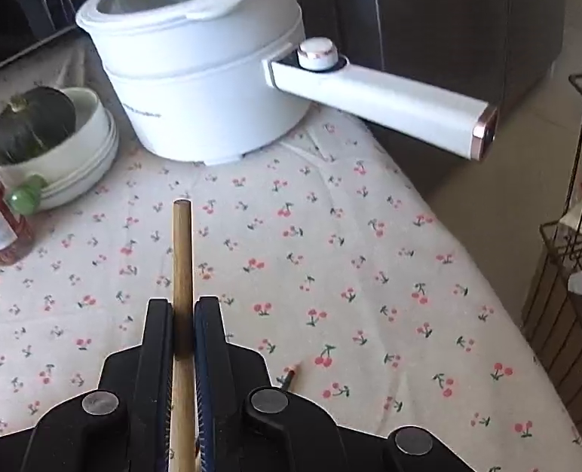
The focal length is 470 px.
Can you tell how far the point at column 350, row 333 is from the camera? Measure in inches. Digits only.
13.0
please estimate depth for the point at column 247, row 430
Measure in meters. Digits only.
0.080
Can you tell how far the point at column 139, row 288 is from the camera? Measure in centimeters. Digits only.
38.3
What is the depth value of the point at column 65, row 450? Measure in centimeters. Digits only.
6.2
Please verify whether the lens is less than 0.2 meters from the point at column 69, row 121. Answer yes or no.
No.
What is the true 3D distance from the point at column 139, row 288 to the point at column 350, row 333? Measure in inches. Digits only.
7.2
